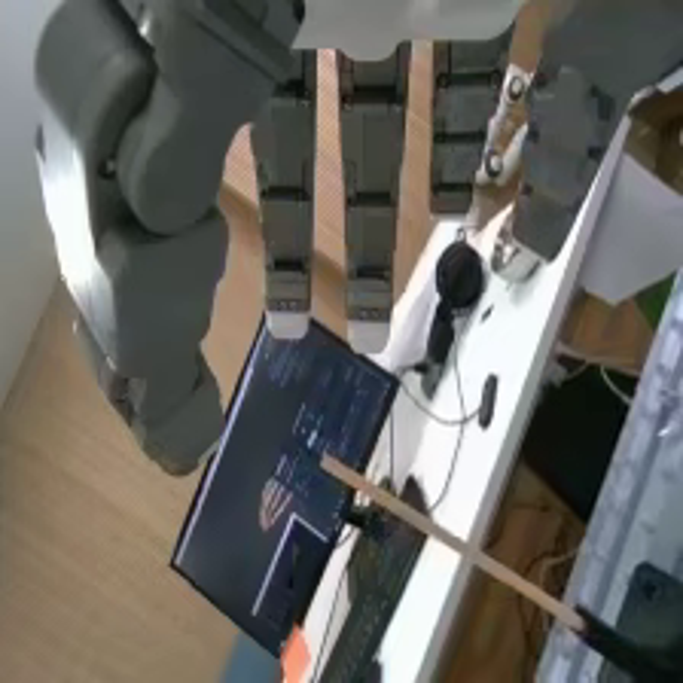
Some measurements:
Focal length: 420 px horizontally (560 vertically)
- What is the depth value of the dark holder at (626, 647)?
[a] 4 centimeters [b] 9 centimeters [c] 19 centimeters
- c
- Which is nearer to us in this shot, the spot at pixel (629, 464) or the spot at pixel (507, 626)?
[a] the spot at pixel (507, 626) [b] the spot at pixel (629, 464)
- b
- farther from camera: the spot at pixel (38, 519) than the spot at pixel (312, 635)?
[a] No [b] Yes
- b
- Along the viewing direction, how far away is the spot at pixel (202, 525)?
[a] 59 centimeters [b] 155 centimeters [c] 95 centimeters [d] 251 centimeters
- c
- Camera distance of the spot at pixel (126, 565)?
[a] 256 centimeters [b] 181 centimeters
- a
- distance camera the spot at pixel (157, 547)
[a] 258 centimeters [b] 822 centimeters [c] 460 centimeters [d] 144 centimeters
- a
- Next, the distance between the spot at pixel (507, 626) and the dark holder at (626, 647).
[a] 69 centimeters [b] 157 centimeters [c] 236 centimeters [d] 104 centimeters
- b
